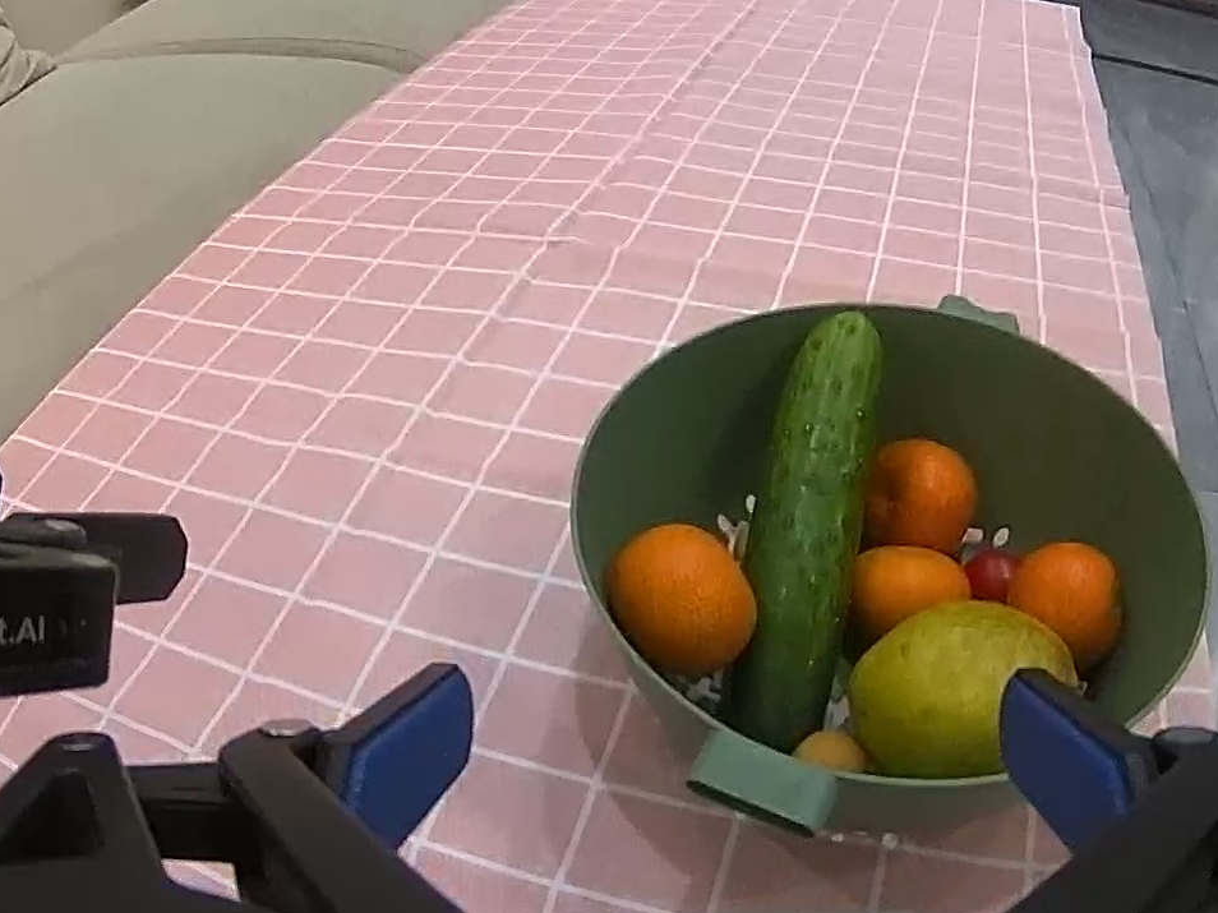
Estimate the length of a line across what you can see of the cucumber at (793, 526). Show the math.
Physical span: about 3.5 cm
Edges: (750, 519), (858, 537)
Apparent span = sqrt((858 - 750)^2 + (537 - 519)^2) = 109 px
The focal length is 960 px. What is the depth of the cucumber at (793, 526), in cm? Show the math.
Distance = focal length * physical span / apparent span = 960 * 3.5 / 109 = 30.8 cm
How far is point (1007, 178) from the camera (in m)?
0.621
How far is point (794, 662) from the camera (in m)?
0.285
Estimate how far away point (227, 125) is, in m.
0.697
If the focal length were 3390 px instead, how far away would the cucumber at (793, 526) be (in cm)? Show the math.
Distance = focal length * physical span / apparent span = 3390 * 3.5 / 109 = 108.9 cm
